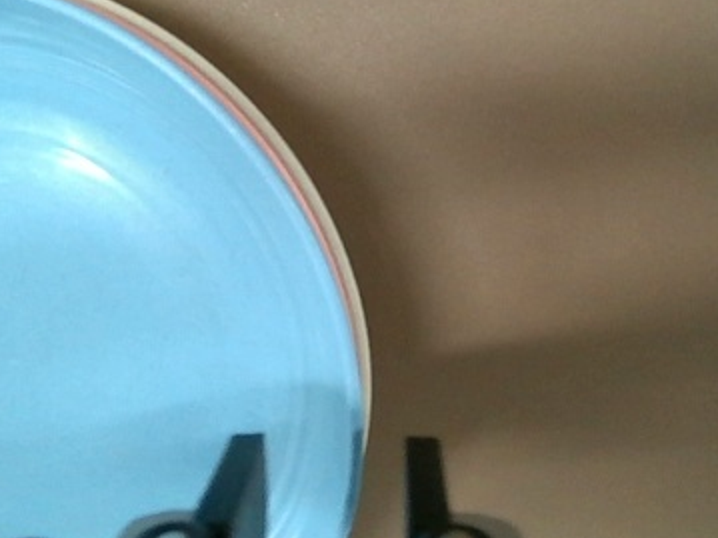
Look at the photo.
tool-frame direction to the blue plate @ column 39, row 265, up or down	Up.
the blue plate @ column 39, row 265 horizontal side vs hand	Left.
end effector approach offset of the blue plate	0.04 m.
